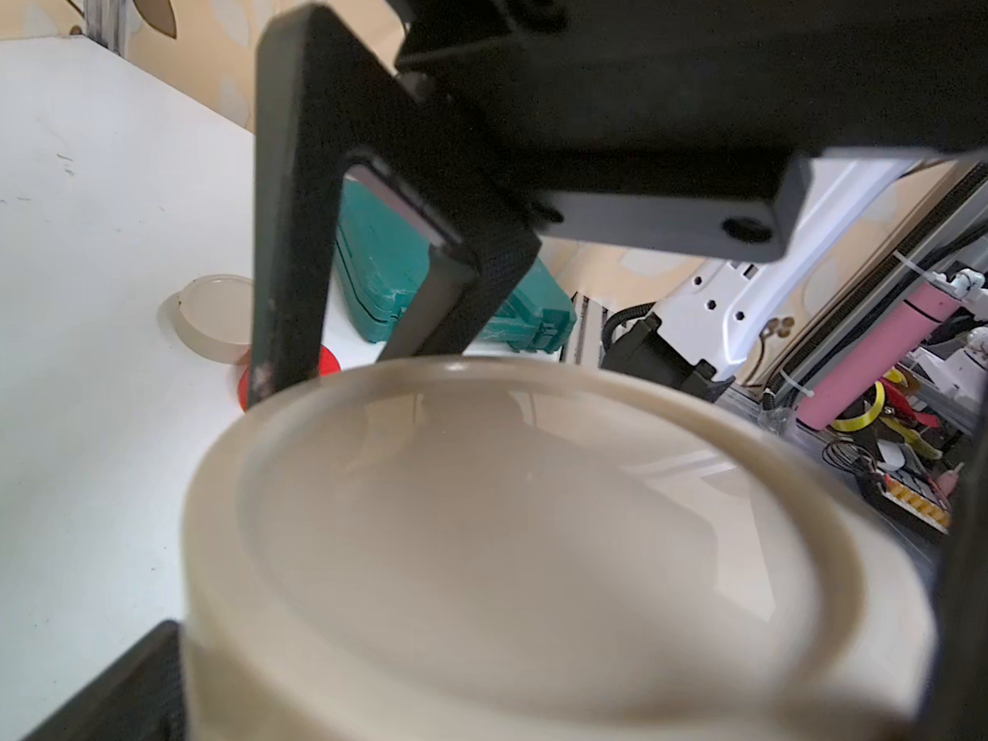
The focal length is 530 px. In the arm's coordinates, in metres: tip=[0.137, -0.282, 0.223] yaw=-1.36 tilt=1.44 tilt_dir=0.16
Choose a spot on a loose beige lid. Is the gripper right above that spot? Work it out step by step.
Loose beige lid: pixel (211, 316)
Where the gripper would land: below the picture
Gap right in the picture ≈ -0.129 m
Gap up in the picture ≈ 0.291 m
Picture right, in the arm's axes = (cos(yaw), sin(yaw)) = (cos(-1.36), sin(-1.36)) = (0.209, -0.978)
Picture up, in the arm's axes = (-sin(yaw), cos(yaw)) = (0.978, 0.209)
Move = gap right · picture right + gap up · picture up = -0.129 · (0.209, -0.978) + 0.291 · (0.978, 0.209) = (0.258, 0.187) m
Target = tip + move = (0.137, -0.282) + (0.258, 0.187) = (0.395, -0.095) m
Length of the move = √(0.258² + 0.187²) = 0.319 m
Lined up (within 0.02 m)? 0.319 ≥ 0.02, so no
